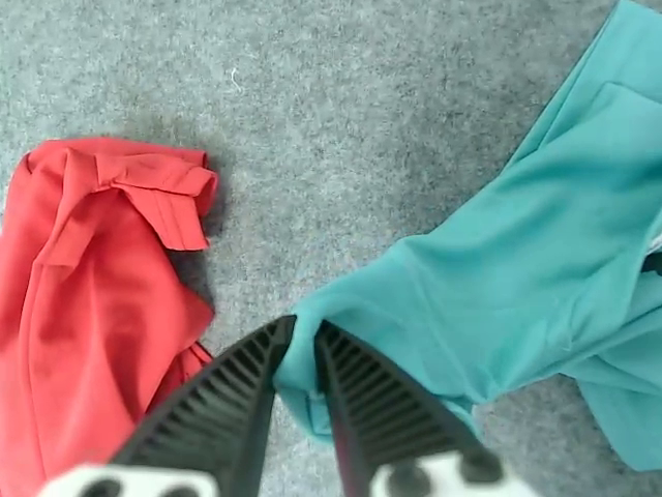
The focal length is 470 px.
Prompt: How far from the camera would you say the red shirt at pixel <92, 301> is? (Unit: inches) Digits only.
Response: 8.4

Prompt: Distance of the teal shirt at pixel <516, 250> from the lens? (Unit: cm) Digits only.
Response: 20.4

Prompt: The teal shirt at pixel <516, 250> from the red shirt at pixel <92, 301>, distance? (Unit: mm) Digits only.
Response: 191

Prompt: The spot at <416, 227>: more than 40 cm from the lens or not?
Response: no

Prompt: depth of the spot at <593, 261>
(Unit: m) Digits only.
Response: 0.202

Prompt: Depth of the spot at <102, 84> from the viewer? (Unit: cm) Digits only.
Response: 27.1

